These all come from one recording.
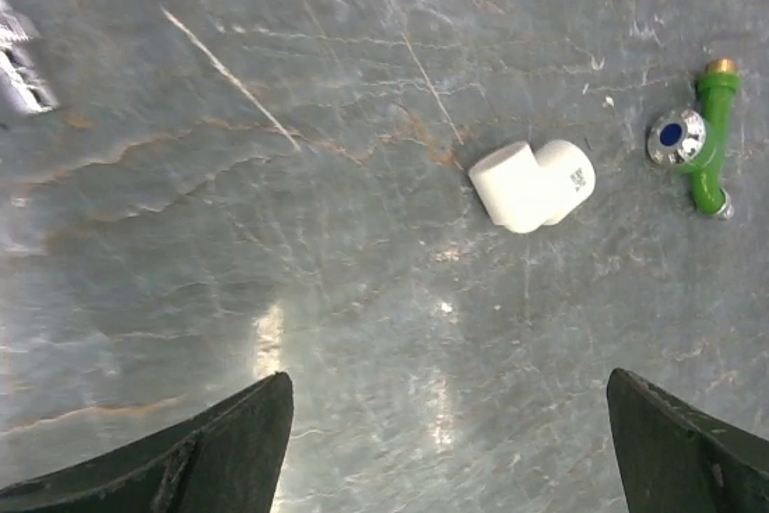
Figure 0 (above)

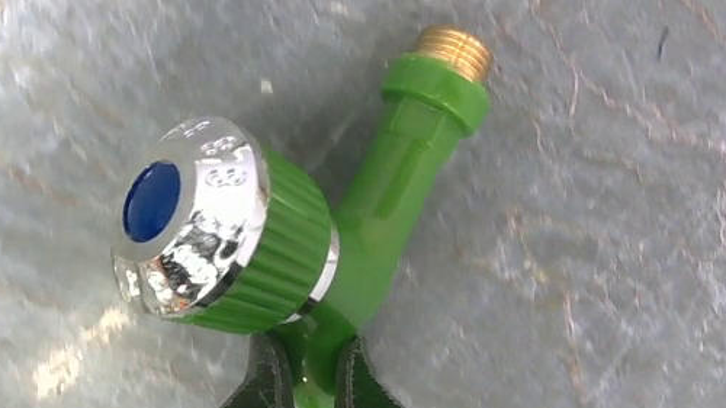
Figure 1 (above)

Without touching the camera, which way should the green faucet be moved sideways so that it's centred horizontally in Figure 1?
right
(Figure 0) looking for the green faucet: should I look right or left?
right
